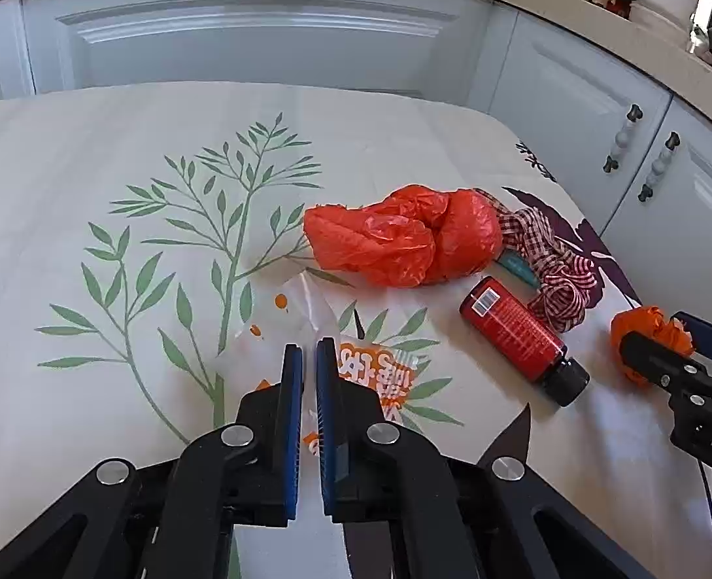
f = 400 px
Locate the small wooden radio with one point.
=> I can't find the small wooden radio in this picture.
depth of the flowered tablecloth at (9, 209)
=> I'd estimate 18.0 centimeters.
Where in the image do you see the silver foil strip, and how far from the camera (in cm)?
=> There isn't a silver foil strip in this view.
